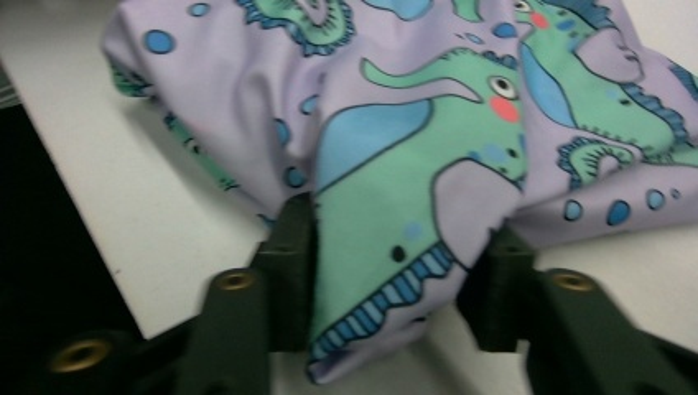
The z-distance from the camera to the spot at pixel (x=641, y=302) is 11.5 centimetres.
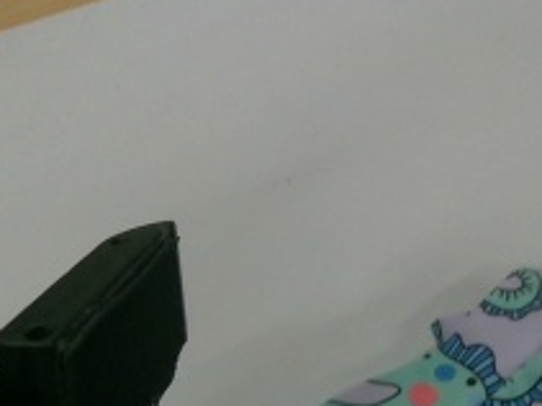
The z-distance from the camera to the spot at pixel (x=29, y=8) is 36.7 centimetres.
